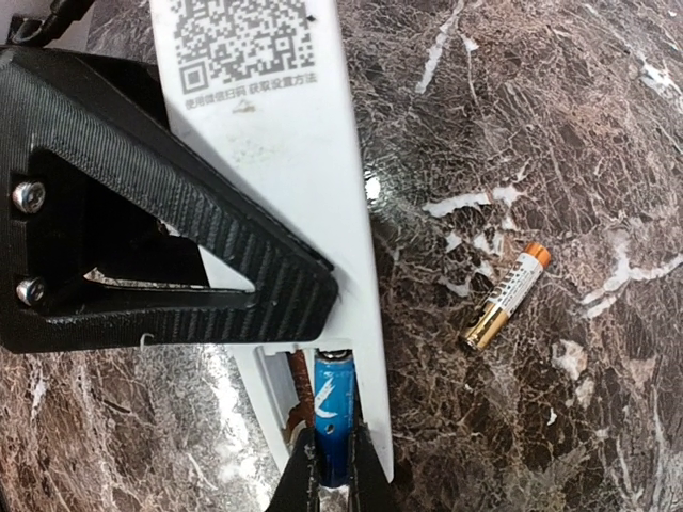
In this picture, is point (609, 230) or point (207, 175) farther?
point (609, 230)

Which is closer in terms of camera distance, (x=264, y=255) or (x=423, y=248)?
(x=264, y=255)

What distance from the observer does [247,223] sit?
0.06 meters

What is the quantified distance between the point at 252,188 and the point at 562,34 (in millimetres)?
184

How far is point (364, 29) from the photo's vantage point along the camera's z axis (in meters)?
0.16

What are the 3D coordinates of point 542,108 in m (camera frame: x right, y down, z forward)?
(0.092, -0.065, 0.132)

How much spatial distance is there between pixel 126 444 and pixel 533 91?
9.49 inches

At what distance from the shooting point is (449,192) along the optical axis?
0.13m

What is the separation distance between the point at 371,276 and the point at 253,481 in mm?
102

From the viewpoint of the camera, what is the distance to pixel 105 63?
71 mm

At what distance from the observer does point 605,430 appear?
0.331ft

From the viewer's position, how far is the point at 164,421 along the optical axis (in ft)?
0.43

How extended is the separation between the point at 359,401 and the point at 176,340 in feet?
0.16

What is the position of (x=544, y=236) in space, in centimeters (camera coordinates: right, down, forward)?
(8.0, -0.8, 12.2)

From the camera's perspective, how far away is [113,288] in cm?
7.3

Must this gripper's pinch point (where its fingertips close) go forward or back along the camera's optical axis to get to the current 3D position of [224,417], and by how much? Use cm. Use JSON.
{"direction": "forward", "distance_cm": 3.4}

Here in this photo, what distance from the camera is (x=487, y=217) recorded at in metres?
0.13

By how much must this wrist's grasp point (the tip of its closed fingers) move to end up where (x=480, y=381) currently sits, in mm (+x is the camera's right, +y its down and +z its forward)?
(52, -9, 22)

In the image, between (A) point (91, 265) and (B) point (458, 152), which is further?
(B) point (458, 152)

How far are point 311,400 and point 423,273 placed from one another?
0.06 metres

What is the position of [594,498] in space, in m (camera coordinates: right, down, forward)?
(0.103, 0.094, 0.095)

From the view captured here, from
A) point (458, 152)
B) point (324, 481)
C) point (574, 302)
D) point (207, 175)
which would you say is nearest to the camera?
point (207, 175)

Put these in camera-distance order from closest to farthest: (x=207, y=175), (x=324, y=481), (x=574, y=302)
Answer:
(x=207, y=175), (x=324, y=481), (x=574, y=302)

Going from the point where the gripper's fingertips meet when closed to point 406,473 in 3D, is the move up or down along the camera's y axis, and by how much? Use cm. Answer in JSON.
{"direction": "down", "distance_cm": 2.5}

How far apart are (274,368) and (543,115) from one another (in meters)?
0.14

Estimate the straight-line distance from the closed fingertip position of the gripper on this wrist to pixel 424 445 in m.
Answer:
0.04

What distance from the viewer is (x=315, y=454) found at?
0.08m
